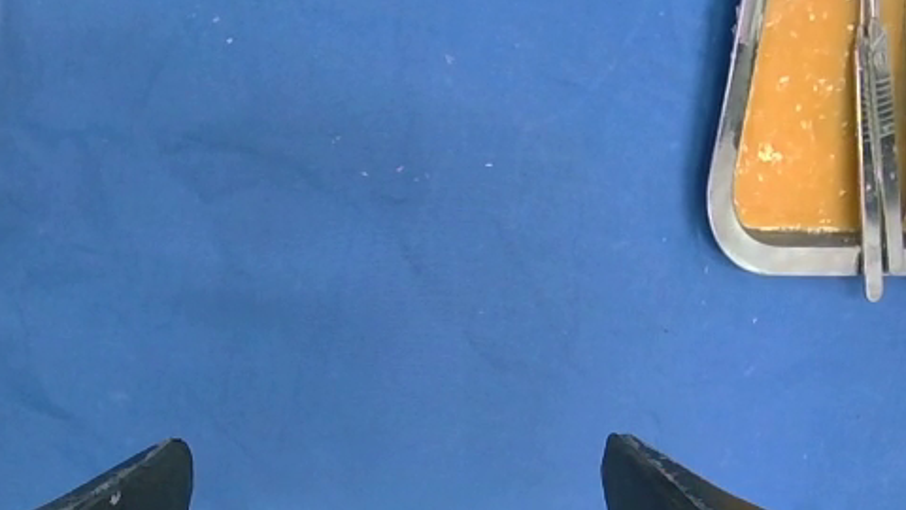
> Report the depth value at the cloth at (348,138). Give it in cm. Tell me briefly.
About 23.5cm from the camera.
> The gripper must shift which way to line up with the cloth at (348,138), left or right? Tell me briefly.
Going by the photo, left.
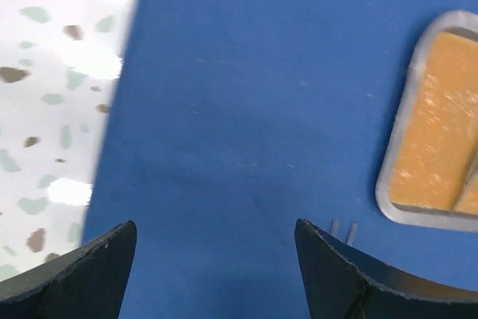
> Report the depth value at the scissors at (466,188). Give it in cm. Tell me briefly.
About 31.0cm from the camera.
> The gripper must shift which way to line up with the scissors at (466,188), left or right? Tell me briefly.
Going by the photo, right.
